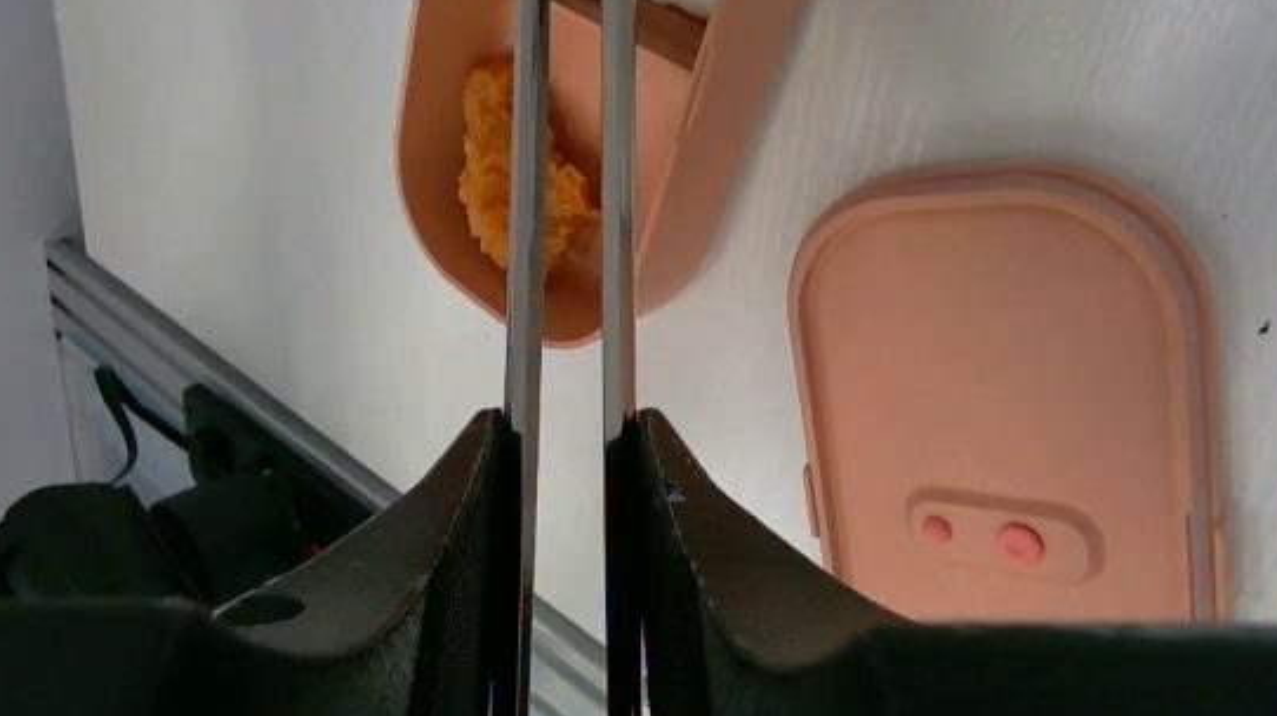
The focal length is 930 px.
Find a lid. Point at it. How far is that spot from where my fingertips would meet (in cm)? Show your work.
Where the fingertips would meet: at (570, 423), depth ~ 14.9 cm
Lid: at (1004, 359), depth ~ 22.3 cm
Ahead = object depth - fingertip depth = 22.3 - 14.9 = 7.4 cm
Right of the fingertips ~ 10.3 cm
Down from the fingertips ~ -0.5 cm
Straight-line distance = sqrt(ahead**2 + right**2 + down**2) = sqrt(7.4**2 + 10.3**2 + (-0.5)**2) = 12.7 cm
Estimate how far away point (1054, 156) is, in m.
0.210
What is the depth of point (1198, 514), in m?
0.203
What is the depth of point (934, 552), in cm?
25.0
